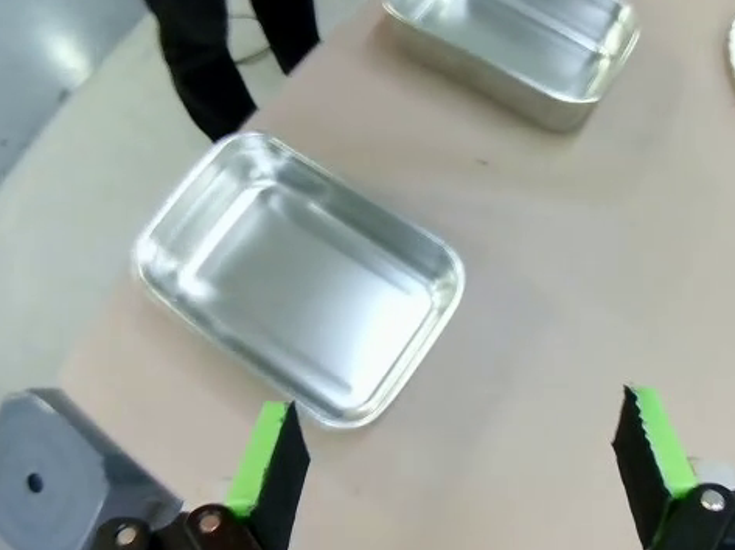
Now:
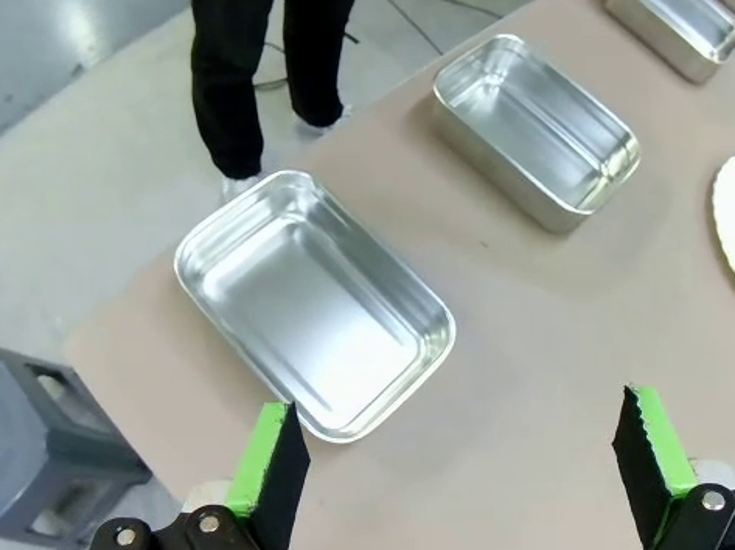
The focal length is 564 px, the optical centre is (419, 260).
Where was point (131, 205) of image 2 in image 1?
[147, 211]
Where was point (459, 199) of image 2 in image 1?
[445, 119]
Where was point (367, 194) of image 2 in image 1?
[341, 139]
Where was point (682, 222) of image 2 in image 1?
[705, 92]
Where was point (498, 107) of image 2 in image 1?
[470, 9]
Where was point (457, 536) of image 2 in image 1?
[516, 499]
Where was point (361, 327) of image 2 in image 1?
[364, 287]
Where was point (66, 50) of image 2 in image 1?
[49, 79]
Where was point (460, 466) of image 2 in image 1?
[505, 420]
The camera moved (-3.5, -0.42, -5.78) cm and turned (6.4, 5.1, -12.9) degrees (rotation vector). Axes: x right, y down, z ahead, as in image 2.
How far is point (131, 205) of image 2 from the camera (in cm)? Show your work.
Same point in image 1: (147, 211)
Lens distortion: too large to triangulate
Depth by eye ≈ 135.7 cm
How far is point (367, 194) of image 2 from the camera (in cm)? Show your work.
Same point in image 1: (341, 139)
Lens distortion: small
Without the rotation = (341, 139) rotated by (-6.4, -5.1, 12.9) degrees = (313, 182)
Shift in x = 313 − 367 = -54 px
Pixels from centre = 313 − 419 = -106 px
Depth = (focal length × move right − pixels from centre × move ahead) / shift = (564 × (-3.5) − (-106) × (-5.78)) / (-54) = (-1974 − 612.68) / (-54) = -2586.68 / (-54) = 47.9 cm
